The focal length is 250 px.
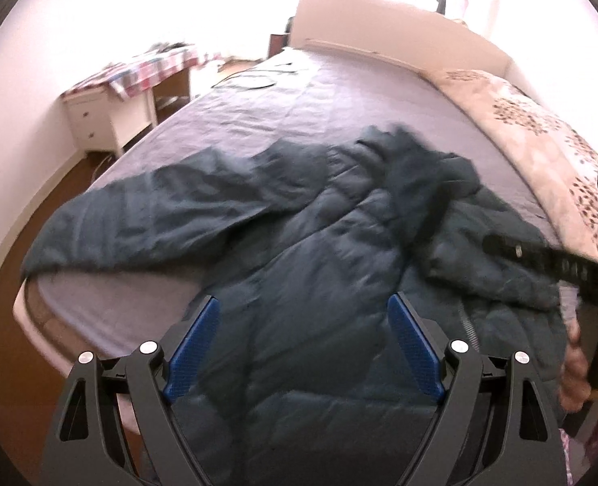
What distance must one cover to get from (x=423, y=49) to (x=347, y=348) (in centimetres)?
207.3

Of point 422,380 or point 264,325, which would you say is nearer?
point 422,380

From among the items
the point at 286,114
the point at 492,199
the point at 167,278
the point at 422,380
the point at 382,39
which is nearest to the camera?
the point at 422,380

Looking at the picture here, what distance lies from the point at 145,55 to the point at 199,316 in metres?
1.98

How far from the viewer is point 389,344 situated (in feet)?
0.64

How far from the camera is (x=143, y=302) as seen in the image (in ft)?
0.66

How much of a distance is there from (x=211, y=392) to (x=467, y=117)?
1398 millimetres

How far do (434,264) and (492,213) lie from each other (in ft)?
0.78

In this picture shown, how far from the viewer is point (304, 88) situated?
0.70 m

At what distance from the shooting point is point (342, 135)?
50.0cm

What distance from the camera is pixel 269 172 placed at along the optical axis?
0.28m

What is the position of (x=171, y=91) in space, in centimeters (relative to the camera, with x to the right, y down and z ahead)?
(-106.1, -123.7, 154.6)

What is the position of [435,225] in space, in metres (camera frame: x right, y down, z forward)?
(0.170, -0.021, 0.273)

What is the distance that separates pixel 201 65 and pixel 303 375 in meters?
2.09

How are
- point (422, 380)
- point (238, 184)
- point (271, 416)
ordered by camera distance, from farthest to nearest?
1. point (238, 184)
2. point (271, 416)
3. point (422, 380)

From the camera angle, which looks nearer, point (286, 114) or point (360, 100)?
point (286, 114)

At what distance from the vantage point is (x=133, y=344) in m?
0.17

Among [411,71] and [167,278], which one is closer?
[167,278]

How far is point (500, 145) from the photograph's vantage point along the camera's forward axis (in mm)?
642

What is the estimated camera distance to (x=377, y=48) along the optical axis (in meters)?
1.34

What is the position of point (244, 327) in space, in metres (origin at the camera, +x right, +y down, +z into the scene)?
(-0.044, 0.067, 0.184)

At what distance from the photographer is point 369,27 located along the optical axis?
1.22 metres

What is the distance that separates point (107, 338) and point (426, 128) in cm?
87.6
